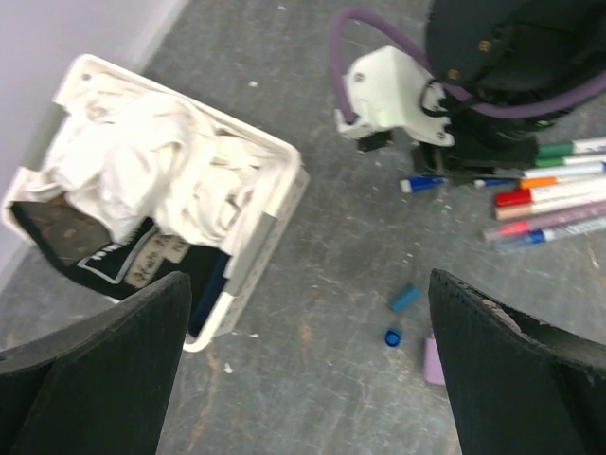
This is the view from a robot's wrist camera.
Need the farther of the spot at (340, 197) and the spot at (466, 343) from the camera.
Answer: the spot at (340, 197)
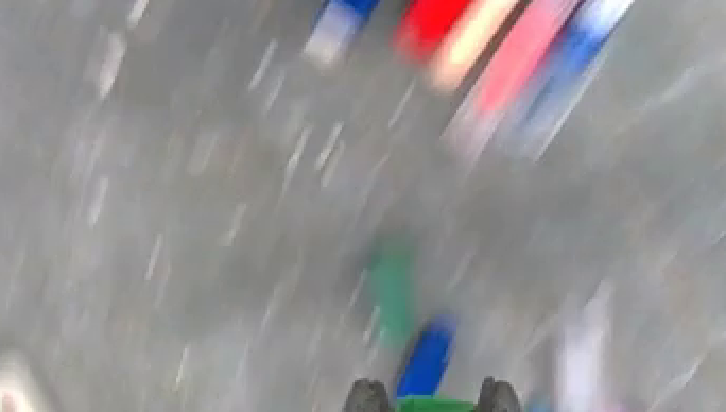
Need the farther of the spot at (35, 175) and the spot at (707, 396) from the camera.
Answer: the spot at (35, 175)
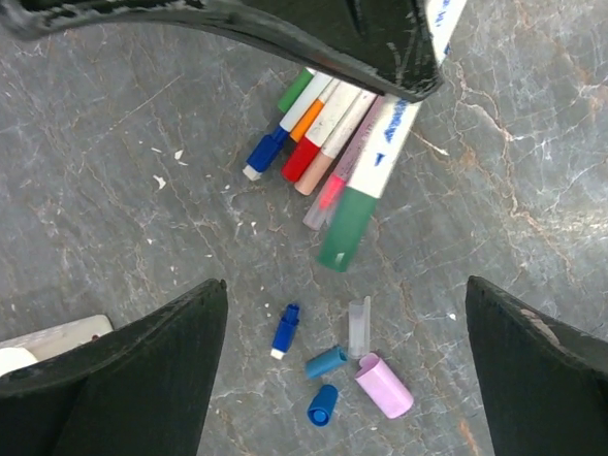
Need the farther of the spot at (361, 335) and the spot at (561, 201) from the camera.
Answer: the spot at (361, 335)
